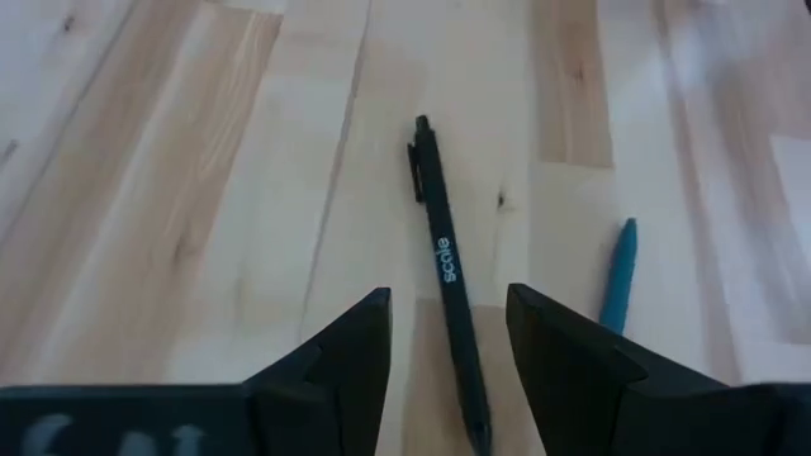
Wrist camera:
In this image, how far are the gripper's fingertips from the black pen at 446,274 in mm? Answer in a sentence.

I estimate 54 millimetres.

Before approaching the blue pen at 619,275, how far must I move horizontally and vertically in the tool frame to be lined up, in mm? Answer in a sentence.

Move the gripper 79 millimetres right and 22 millimetres down.

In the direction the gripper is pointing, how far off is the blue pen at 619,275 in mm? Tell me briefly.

61 millimetres ahead.

